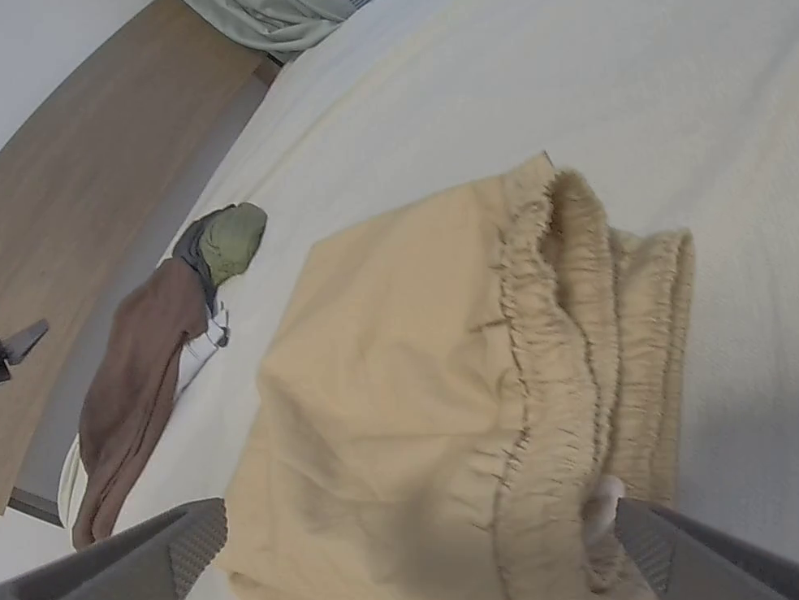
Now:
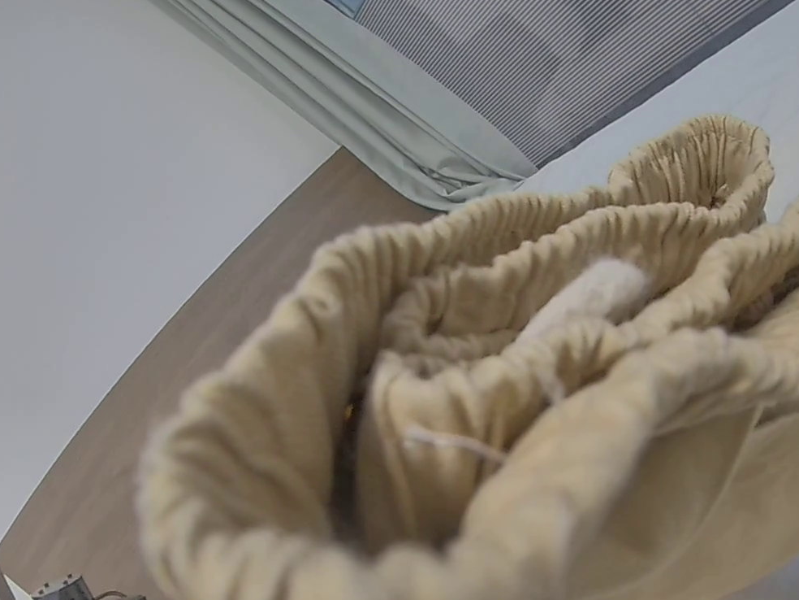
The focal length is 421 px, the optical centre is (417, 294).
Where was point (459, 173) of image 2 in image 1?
[281, 13]
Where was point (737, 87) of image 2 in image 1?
out of view
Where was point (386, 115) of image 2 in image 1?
out of view
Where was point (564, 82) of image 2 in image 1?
out of view
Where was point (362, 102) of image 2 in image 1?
out of view
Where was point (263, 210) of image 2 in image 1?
[88, 52]
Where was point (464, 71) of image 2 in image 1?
out of view
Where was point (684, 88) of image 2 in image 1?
out of view
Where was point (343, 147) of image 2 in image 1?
out of view
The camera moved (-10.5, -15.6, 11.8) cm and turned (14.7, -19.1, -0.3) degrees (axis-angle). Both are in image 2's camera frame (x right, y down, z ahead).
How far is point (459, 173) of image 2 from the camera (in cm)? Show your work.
Same point in image 1: (281, 13)
Lens distortion: too large to triangulate
Depth by eye: about 121.1 cm
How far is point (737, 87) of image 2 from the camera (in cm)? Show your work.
Same point in image 1: out of view, so can't triangulate
Depth by eye: about 54.9 cm
